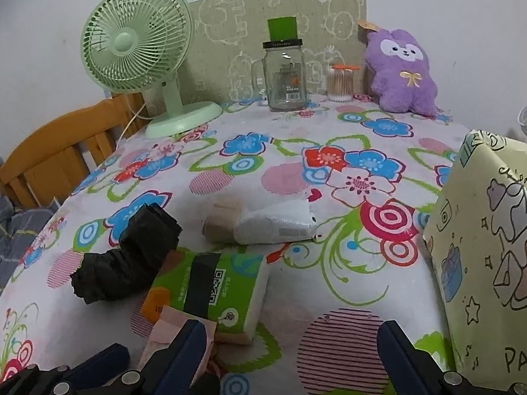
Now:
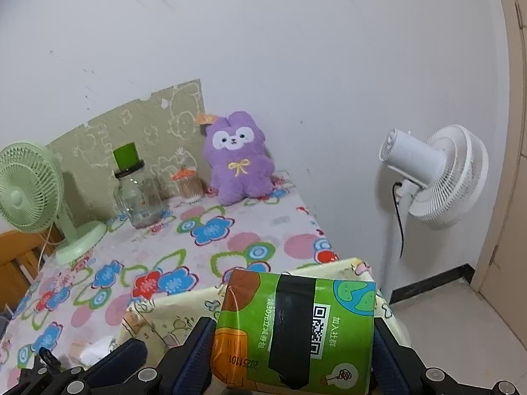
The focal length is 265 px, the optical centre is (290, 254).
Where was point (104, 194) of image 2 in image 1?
[222, 75]
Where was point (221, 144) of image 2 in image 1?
[391, 51]
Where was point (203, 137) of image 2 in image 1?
[360, 42]
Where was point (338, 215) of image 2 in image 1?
hidden
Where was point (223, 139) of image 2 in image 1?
[394, 48]
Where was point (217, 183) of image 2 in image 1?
[383, 86]
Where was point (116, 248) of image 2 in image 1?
[250, 123]
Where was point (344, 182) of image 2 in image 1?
hidden
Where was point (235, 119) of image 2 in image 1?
[399, 35]
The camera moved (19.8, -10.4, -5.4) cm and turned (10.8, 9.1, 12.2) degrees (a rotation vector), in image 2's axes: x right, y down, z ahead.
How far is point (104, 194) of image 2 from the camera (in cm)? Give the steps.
Same point in image 1: (222, 75)
Lens distortion: too large to triangulate
Depth by eye ≈ 58.3 cm
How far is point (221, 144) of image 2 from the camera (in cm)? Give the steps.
Same point in image 1: (391, 51)
Lens distortion: too large to triangulate
Depth by eye ≈ 51.6 cm
